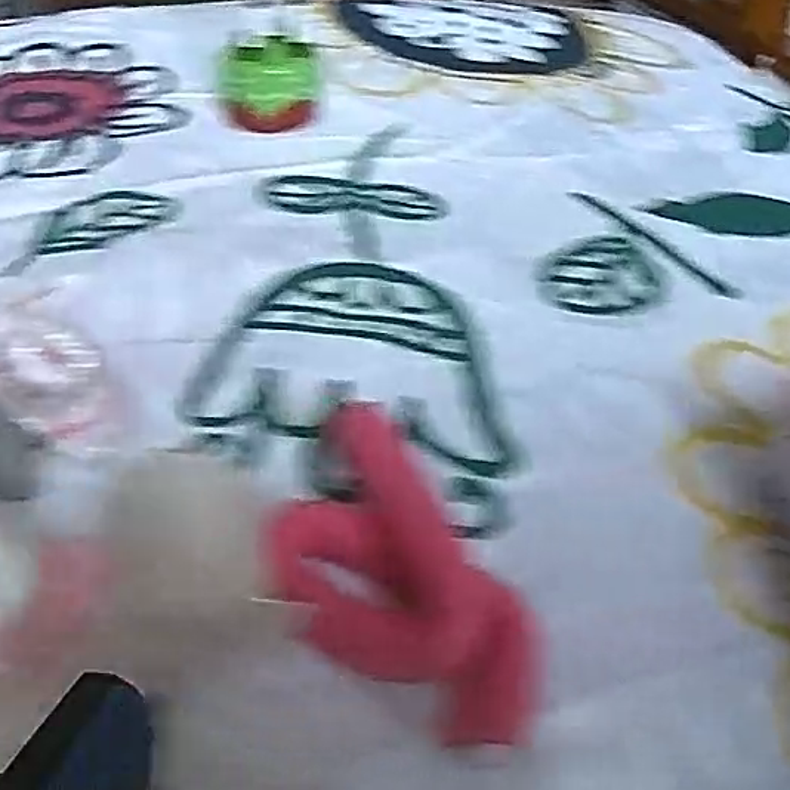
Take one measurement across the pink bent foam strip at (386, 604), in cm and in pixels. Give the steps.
True span ≈ 4.1 cm
Opposite edges: (318, 652), (467, 549)
Span in pixels = √((467 - 318)² + (652 - 549)²) = 181 px
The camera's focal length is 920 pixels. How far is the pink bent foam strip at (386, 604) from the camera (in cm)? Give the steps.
Depth = focal length · true span / span in pixels = 920 · 4.1 / 181 = 20.8 cm
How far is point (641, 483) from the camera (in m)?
0.263
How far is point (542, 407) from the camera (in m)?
0.280
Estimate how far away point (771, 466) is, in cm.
27.2
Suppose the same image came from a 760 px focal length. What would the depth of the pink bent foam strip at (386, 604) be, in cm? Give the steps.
Depth = focal length · true span / span in pixels = 760 · 4.1 / 181 = 17.2 cm
